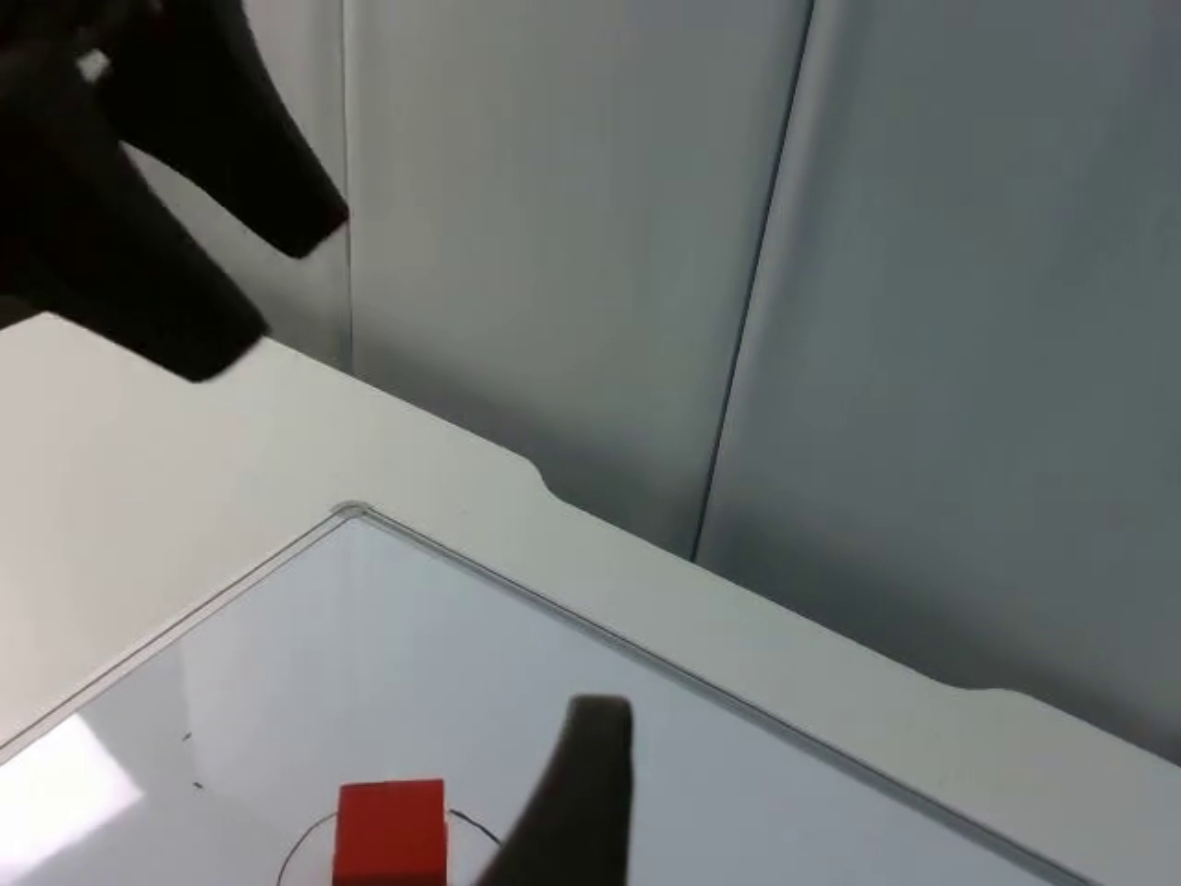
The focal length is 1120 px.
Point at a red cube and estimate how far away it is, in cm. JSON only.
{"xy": [392, 822], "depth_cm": 52.1}
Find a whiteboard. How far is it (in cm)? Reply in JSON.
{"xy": [379, 659], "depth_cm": 73.7}
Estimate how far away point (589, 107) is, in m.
0.813
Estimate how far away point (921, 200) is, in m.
0.705
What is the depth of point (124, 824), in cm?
61.9
